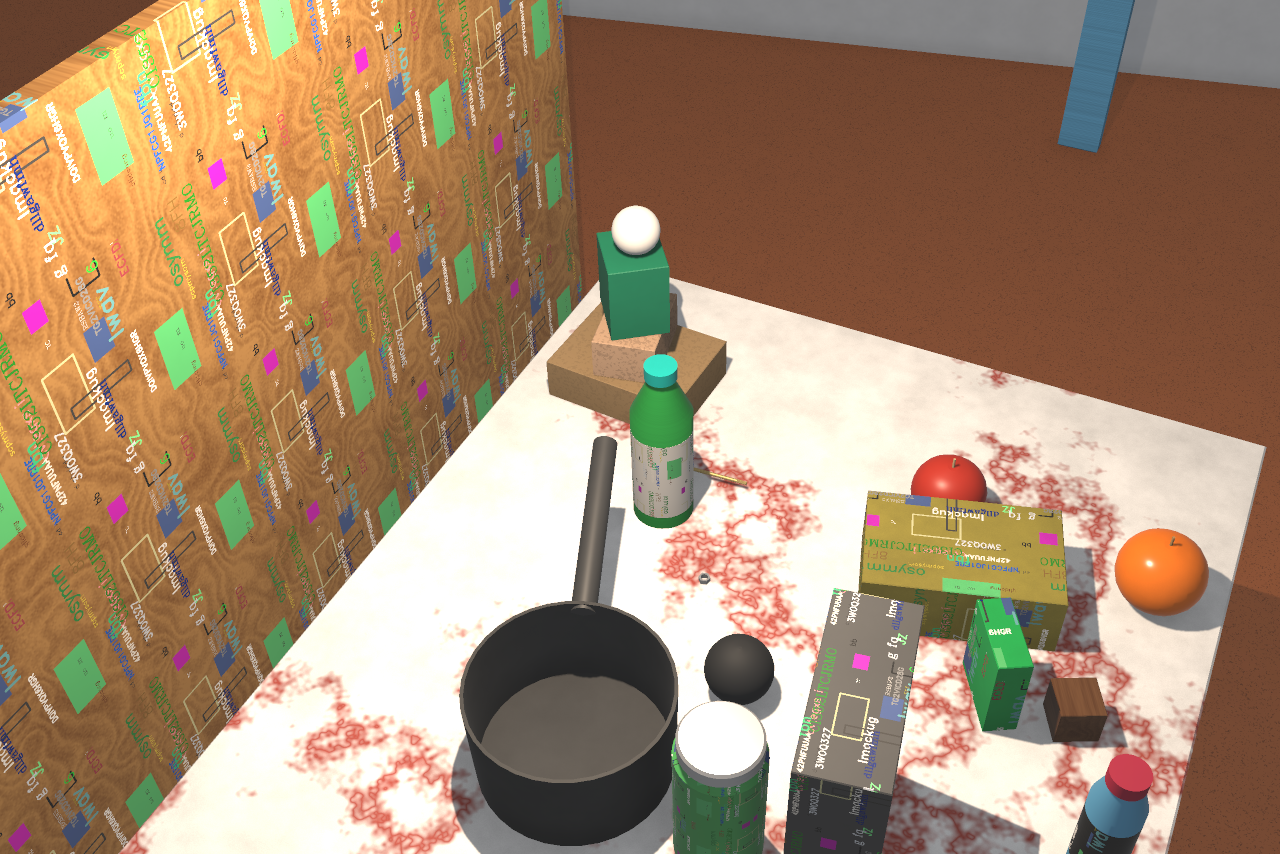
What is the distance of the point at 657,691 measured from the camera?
113.2 cm

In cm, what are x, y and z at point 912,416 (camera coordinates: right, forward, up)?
(28.0, 140.2, 1.1)

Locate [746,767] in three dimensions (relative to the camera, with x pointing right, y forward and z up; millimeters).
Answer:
(73, 938, -234)

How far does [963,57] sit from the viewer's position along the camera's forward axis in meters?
3.53

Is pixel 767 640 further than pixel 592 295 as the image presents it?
No

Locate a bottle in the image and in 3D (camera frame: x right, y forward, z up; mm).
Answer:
(1114,809), at (334, 959, -269)

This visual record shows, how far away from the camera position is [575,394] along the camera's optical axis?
1.42 meters

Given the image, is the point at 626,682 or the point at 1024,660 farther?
the point at 626,682

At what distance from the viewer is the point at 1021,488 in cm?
132.5

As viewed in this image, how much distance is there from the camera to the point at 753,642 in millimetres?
1131

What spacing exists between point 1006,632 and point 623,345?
474 mm

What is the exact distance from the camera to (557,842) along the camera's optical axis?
41.71 inches

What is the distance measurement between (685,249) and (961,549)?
1.85 metres

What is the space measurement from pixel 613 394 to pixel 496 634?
362mm

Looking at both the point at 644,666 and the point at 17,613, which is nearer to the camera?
the point at 17,613

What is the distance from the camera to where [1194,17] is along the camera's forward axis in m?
3.32

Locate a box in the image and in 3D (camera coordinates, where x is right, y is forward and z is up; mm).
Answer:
(966, 562), at (282, 1175, -117)

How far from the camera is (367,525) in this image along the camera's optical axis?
54.13 inches

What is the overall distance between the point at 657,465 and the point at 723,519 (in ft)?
0.35
